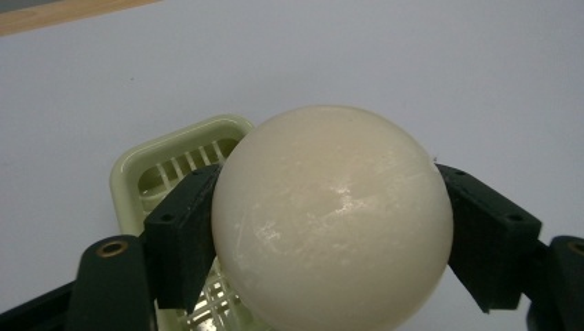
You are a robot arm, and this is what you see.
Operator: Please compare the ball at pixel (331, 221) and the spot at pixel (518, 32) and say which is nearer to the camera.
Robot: The ball at pixel (331, 221)
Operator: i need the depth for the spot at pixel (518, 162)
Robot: 20.8cm
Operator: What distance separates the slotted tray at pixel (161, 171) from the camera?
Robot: 17.6cm
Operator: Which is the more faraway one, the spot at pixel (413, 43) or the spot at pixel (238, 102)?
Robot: The spot at pixel (413, 43)
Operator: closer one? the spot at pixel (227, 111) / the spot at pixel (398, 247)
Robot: The spot at pixel (398, 247)
